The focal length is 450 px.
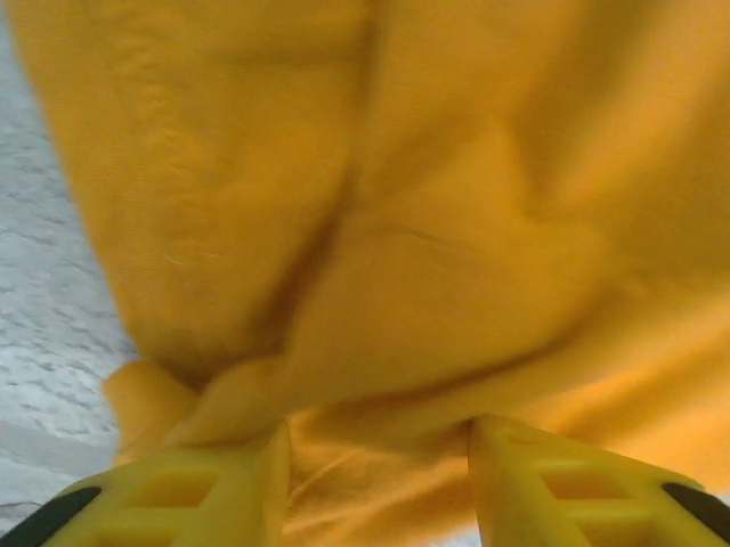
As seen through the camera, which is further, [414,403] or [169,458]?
[414,403]

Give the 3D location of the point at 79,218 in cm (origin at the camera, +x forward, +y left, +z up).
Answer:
(9.2, 6.0, 1.2)

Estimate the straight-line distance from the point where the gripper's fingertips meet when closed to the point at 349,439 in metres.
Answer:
0.006

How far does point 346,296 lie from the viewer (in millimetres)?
89

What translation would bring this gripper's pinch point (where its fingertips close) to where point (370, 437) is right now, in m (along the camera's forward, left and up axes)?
(0.002, 0.001, 0.000)

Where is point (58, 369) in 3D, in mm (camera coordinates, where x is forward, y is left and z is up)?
(106, 75, -23)

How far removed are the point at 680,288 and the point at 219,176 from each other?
95mm

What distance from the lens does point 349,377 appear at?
8.9 centimetres

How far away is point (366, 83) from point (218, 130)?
0.030m

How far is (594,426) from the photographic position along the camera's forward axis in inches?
4.09

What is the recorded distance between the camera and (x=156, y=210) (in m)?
0.091

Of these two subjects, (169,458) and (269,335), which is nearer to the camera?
(169,458)

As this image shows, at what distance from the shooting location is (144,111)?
0.275 feet

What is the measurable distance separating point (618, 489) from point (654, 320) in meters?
0.040

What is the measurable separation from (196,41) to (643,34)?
8.0 cm

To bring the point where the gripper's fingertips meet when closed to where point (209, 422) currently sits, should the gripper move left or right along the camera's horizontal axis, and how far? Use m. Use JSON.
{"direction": "left", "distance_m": 0.031}

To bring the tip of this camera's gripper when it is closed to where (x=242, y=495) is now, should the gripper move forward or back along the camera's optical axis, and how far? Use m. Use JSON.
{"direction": "back", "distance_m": 0.026}

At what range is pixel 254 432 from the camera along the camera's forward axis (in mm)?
82

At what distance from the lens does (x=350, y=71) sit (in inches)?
3.26

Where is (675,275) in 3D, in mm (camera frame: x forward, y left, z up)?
(90, -62, 0)

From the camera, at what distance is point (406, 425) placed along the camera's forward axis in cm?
9.4

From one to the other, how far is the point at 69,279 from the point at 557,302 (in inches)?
4.10

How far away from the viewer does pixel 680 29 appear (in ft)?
0.258
